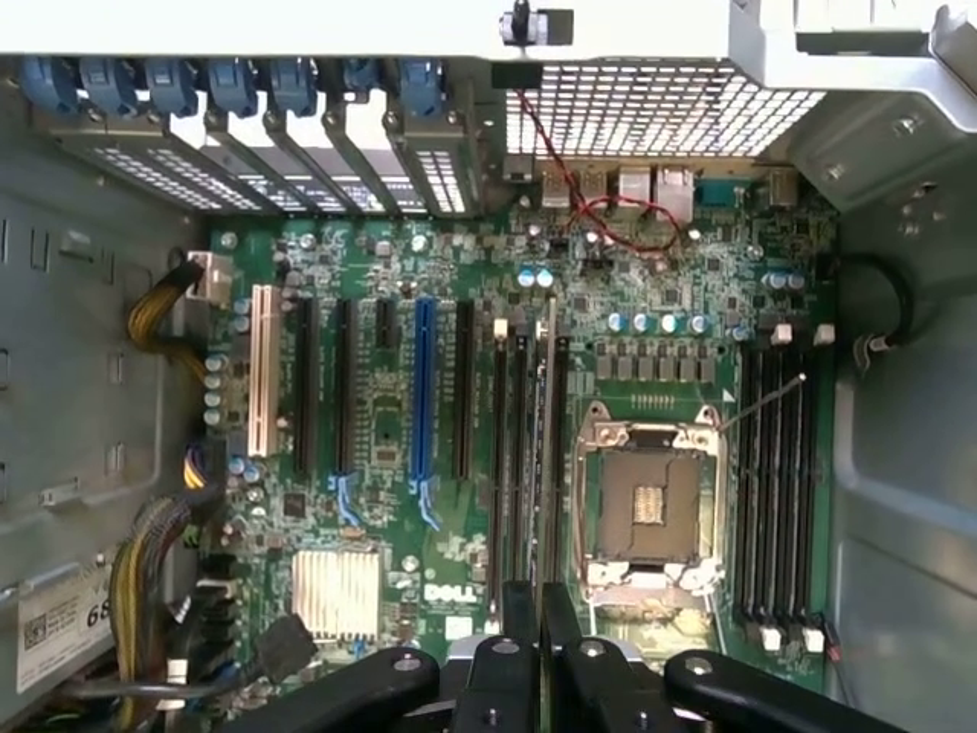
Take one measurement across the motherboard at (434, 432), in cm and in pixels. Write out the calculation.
Physical size ≈ 31.9 cm
Endpoints: (210, 431), (830, 435)
Size in pixels = √((830 − 210)² + (435 − 431)²) = 620 px
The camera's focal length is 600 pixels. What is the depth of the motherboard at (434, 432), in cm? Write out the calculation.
Depth = focal length × physical size / size in pixels = 600 × 31.9 / 620 = 30.9 cm
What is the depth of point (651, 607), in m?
0.30
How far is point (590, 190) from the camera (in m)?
0.29
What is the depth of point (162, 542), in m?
0.24
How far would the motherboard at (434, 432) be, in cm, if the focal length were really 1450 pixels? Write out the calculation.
Depth = focal length × physical size / size in pixels = 1450 × 31.9 / 620 = 74.6 cm
